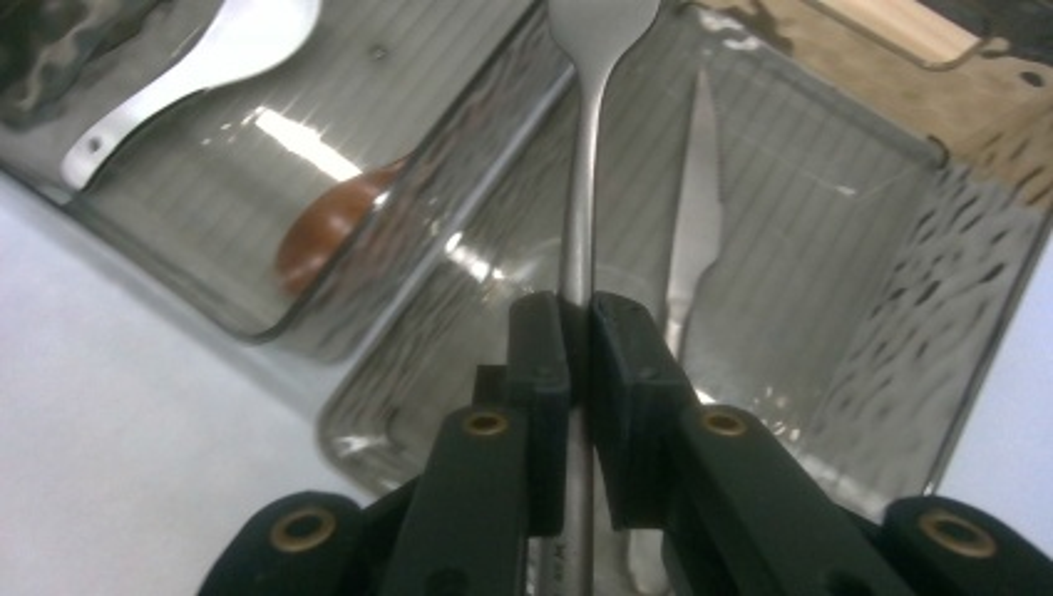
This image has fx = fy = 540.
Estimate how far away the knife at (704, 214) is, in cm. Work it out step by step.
Real size: about 1.9 cm
Edges: (679, 211), (721, 217)
Size in pixels = sqrt((721 - 679)^2 + (217 - 211)^2) = 42 px
Depth = focal length * real size / size in pixels = 540 * 1.9 / 42 = 24.4 cm
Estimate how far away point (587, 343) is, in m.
0.090
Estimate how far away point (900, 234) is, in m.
0.246
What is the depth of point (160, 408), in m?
0.215
